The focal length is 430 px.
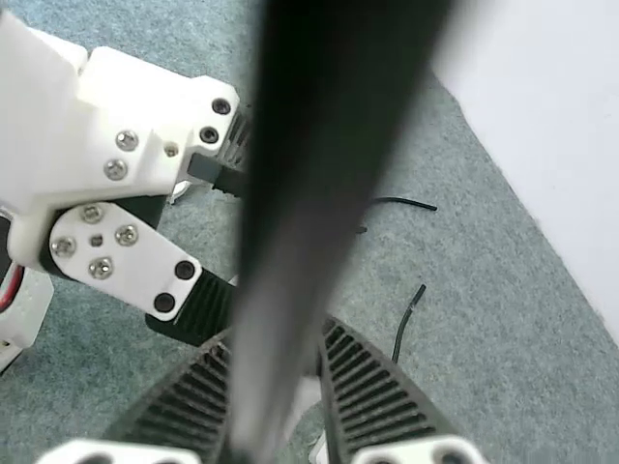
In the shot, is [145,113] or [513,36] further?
[513,36]

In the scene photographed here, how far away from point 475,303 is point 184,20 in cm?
38.9

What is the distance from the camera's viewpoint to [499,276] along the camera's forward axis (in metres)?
0.440

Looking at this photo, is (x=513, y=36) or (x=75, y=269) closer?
(x=75, y=269)

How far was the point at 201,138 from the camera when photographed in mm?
132

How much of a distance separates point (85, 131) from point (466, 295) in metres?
0.373

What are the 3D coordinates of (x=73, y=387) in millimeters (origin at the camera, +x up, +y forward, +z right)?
(-96, 272, -153)

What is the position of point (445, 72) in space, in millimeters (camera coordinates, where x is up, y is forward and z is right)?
(199, 545, 157)

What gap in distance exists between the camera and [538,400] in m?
0.394

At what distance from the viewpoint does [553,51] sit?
0.465 m

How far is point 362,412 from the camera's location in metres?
0.086

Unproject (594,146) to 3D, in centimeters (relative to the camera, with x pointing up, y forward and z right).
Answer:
(8.9, 45.4, 28.5)

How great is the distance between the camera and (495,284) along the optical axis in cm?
43.3

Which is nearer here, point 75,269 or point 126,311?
point 75,269

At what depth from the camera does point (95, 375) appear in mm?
279

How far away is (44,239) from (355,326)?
0.279m

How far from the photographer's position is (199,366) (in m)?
0.095

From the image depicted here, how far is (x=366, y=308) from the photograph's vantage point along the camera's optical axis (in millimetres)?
369

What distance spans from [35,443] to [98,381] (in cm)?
4.6

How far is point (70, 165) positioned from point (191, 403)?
0.211 ft

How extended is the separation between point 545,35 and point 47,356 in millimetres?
539

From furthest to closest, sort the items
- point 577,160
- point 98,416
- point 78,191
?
1. point 577,160
2. point 98,416
3. point 78,191

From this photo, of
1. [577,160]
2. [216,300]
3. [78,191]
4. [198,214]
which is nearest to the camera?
[78,191]
